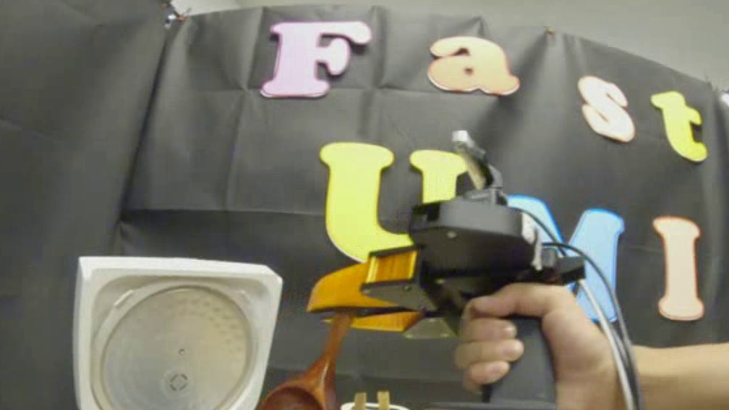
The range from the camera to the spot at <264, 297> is 0.492 m.
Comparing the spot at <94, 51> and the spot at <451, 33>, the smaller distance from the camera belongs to the spot at <94, 51>.
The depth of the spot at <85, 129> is 0.840 m.
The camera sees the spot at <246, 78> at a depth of 1.142 m.
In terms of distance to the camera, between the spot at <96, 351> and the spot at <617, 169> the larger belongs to the spot at <617, 169>.
